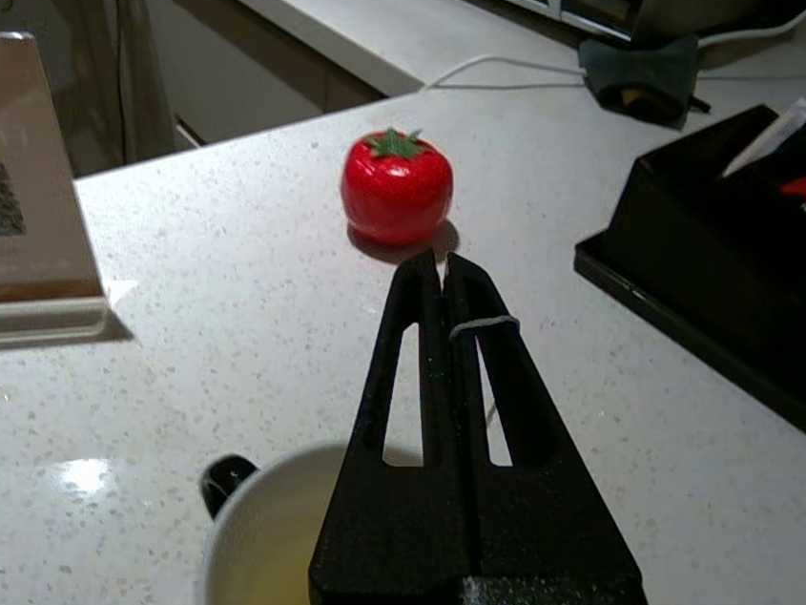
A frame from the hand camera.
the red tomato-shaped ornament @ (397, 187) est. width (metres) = 0.072
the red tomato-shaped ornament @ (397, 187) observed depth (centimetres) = 39.3
